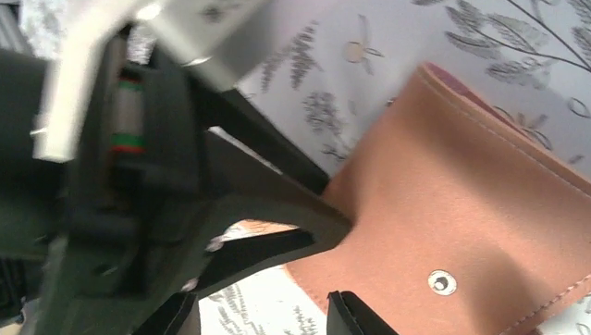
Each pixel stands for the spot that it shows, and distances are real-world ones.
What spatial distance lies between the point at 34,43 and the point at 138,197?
15.60 inches

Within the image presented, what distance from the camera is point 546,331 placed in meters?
0.13

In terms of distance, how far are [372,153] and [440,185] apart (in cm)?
2.6

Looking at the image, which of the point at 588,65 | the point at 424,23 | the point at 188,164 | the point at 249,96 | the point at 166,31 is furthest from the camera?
the point at 249,96

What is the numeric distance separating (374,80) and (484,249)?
2.78 inches

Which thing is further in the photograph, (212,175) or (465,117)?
(465,117)

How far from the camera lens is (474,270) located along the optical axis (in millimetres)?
130

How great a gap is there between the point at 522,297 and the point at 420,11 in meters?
0.10

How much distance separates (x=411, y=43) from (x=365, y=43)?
1.8 centimetres

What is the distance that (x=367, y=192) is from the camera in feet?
0.49

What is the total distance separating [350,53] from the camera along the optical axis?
160mm

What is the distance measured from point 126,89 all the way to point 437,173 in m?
0.10

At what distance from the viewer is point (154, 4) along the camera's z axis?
0.208ft

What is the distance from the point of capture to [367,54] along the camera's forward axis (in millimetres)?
155

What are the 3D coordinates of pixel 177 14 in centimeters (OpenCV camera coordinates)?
(-2.0, -2.6, 6.5)

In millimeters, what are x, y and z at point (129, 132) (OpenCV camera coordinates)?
(-38, -8, 87)

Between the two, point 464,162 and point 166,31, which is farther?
point 464,162

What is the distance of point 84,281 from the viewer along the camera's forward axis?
75mm

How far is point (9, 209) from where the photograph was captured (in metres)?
0.09

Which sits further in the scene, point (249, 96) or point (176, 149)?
point (249, 96)

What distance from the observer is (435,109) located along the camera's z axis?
12.9cm

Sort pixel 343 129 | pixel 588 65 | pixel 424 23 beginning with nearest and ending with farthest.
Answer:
pixel 588 65 → pixel 424 23 → pixel 343 129

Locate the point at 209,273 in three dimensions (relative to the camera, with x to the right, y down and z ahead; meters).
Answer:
(-0.029, 0.035, 0.130)
